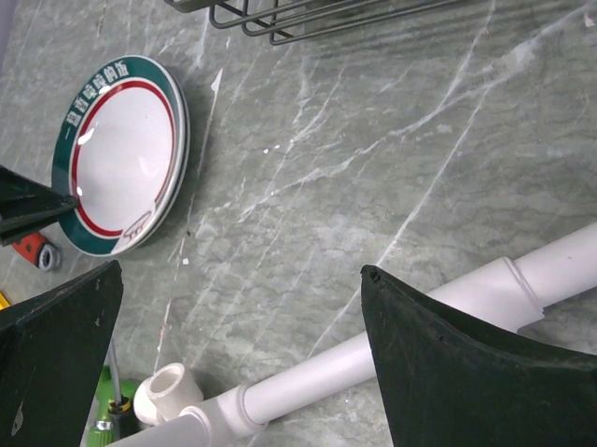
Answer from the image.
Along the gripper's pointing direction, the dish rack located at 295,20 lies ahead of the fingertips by 24.2cm.
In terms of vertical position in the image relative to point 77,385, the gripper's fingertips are further up.
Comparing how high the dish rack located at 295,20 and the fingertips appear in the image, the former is higher.
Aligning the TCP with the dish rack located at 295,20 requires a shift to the right.
